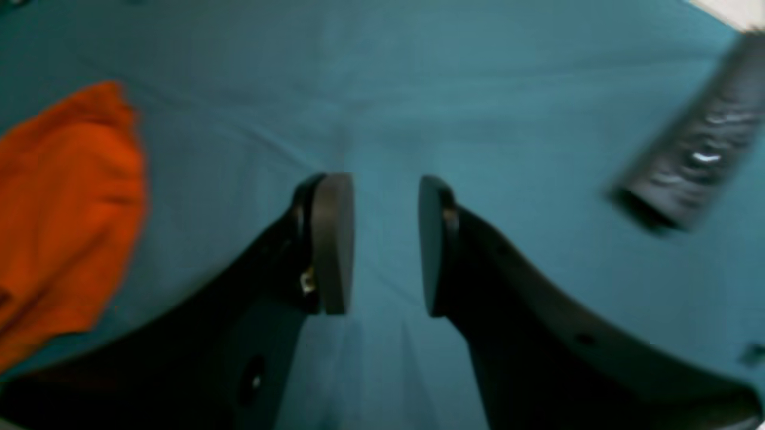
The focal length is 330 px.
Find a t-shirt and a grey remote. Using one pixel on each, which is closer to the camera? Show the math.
T-shirt: at (65, 209), depth ≈ 21.4 cm
Grey remote: at (688, 168), depth ≈ 18.8 cm
Compare the depths: 18.8 < 21.4
Closer: grey remote
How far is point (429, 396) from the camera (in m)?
0.192
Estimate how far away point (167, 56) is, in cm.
24.0
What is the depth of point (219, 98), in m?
0.230
